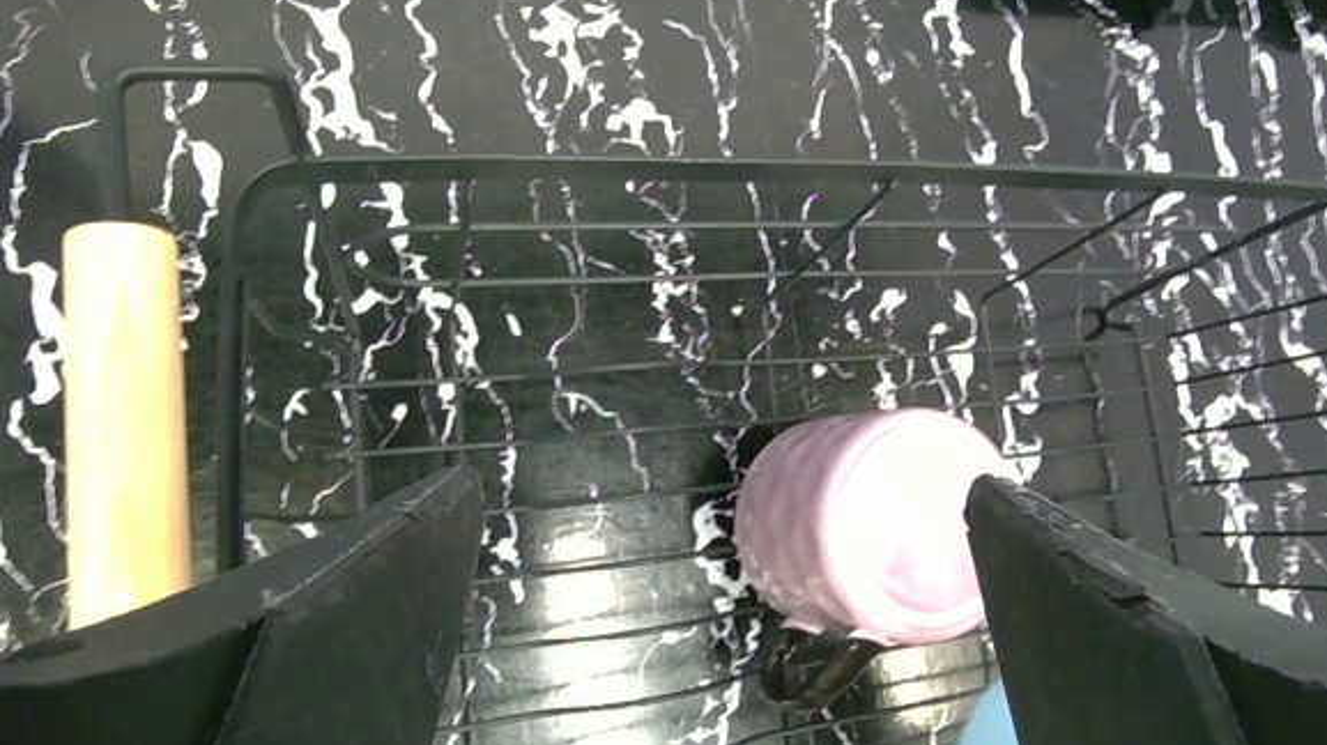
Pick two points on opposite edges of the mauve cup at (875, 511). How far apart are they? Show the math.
Real span ≈ 8.1 cm
Edges: (857, 414), (901, 644)
Apparent span = √((901 - 857)² + (644 - 414)²) = 234 px
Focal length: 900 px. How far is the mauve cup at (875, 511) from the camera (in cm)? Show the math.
Distance = focal length · real span / apparent span = 900 · 8.1 / 234 = 31.2 cm
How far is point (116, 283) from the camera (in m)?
0.161
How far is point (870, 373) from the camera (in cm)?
43.7
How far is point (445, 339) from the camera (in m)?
0.373
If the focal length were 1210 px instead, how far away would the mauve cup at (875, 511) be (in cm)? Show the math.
Distance = focal length · real span / apparent span = 1210 · 8.1 / 234 = 41.9 cm
